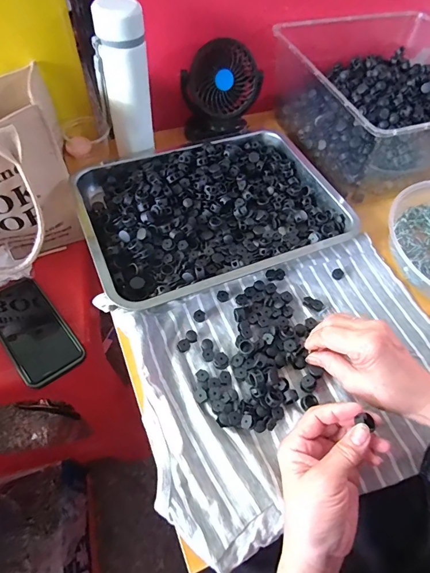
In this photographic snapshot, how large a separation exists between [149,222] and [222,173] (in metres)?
0.143

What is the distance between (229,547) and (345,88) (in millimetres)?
675

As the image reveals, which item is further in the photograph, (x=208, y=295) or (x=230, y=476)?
(x=208, y=295)

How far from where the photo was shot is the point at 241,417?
14.67 inches

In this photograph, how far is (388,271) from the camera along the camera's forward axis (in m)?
0.492

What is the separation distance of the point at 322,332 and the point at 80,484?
1.986 feet

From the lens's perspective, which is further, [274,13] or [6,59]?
[274,13]

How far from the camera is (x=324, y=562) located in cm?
28.8

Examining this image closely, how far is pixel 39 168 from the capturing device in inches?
18.84

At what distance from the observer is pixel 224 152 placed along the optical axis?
0.551 meters

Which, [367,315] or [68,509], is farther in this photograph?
[68,509]

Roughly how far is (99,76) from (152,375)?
39.5 cm

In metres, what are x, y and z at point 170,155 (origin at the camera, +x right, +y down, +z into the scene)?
(-0.067, -0.197, 0.552)

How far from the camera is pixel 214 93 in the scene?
0.569 m

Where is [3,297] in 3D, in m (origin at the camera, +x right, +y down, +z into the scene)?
(-0.354, 0.019, 0.613)

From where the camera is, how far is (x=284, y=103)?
62.8 centimetres

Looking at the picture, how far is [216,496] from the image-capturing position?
0.340 meters

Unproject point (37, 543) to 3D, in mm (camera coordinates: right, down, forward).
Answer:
(-273, 395, 563)

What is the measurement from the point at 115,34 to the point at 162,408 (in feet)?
1.410

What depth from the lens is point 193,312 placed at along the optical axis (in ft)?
1.463

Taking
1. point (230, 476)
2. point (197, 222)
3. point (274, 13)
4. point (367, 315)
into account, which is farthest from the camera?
point (274, 13)

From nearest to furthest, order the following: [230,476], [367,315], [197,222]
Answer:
[230,476]
[367,315]
[197,222]

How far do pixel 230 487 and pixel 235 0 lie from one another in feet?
2.071
